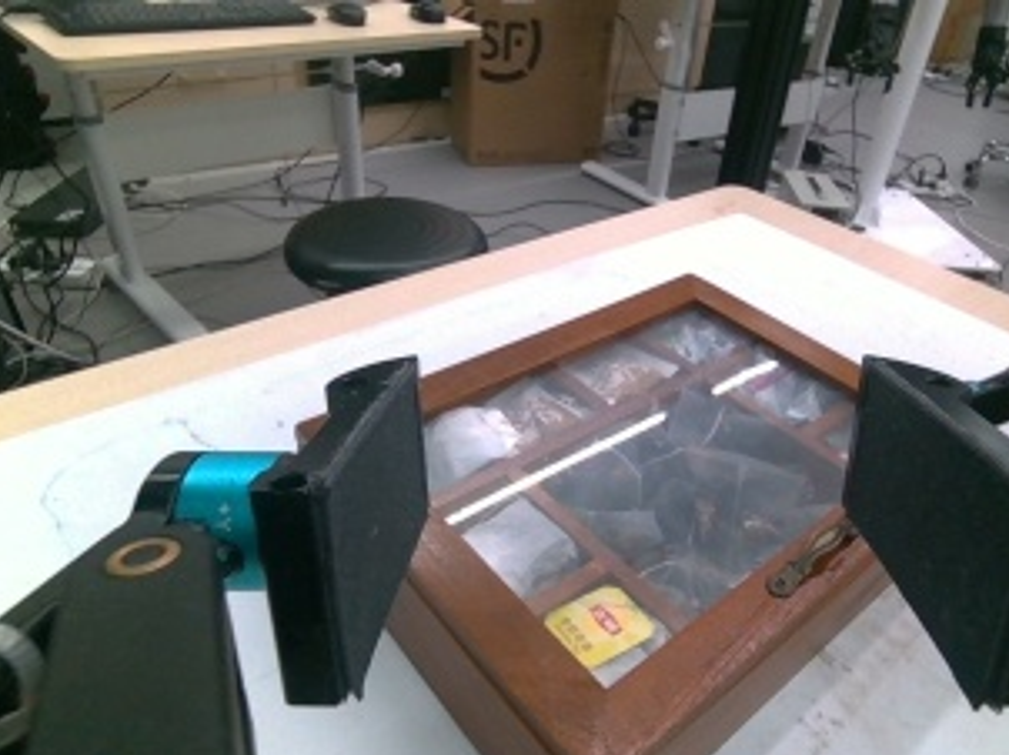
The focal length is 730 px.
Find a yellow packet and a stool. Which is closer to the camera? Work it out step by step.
Yellow packet: at (603, 626), depth ≈ 25.1 cm
Stool: at (369, 242), depth ≈ 108.9 cm
Compare the depths: 25.1 < 108.9
Closer: yellow packet
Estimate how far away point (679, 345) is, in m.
0.406
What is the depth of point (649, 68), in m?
2.982
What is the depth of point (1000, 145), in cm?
313.6
